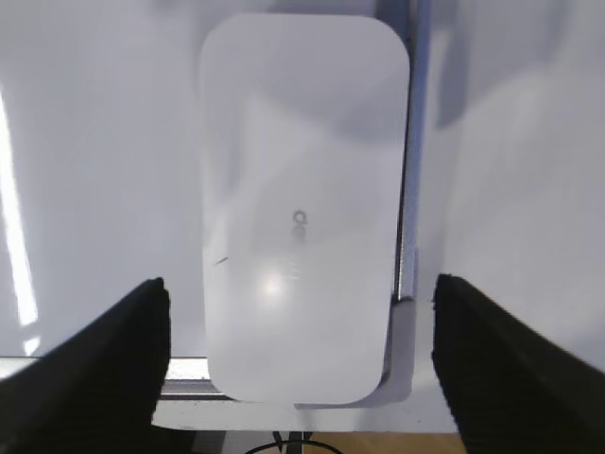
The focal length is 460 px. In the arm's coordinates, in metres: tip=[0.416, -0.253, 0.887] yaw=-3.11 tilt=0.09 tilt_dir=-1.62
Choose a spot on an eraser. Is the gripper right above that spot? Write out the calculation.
Eraser: at (301, 202)
Going straight down, the gripper lands at: (298, 266)
Gap right in the image ≈ 0.001 m
Gap up in the image ≈ 0.020 m
Image right, in the arm's axes = (cos(yaw), sin(yaw)) = (cos(-3.11), sin(-3.11)) = (-1.000, -0.032)
Image up, in the arm's axes = (-sin(yaw), cos(yaw)) = (0.032, -1.000)
Move = gap right × image right + gap up × image up = 0.001 × (-1.000, -0.032) + 0.020 × (0.032, -1.000) = (0.000, -0.020) m
Target = tip + move = (0.416, -0.253) + (0.000, -0.020) = (0.416, -0.273) m
Length of the move = √(0.000² + (-0.020)²) = 0.02000 m
Lined up (within 0.02 m)? 0.02000 ≥ 0.02, so no
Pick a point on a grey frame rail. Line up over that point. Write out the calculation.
Grey frame rail: at (415, 142)
Going straight down, the gripper lands at: (298, 266)
Gap right in the image ≈ 0.044 m
Gap up in the image ≈ 0.032 m
Image right, in the arm's axes = (cos(yaw), sin(yaw)) = (cos(-3.11), sin(-3.11)) = (-1.000, -0.032)
Image up, in the arm's axes = (-sin(yaw), cos(yaw)) = (0.032, -1.000)
Move = gap right × image right + gap up × image up = 0.044 × (-1.000, -0.032) + 0.032 × (0.032, -1.000) = (-0.043, -0.033) m
Target = tip + move = (0.416, -0.253) + (-0.043, -0.033) = (0.373, -0.286) m
Length of the move = √((-0.043)² + (-0.033)²) = 0.054 m
Already lined up (within 0.02 m)? 0.054 ≥ 0.02, so no
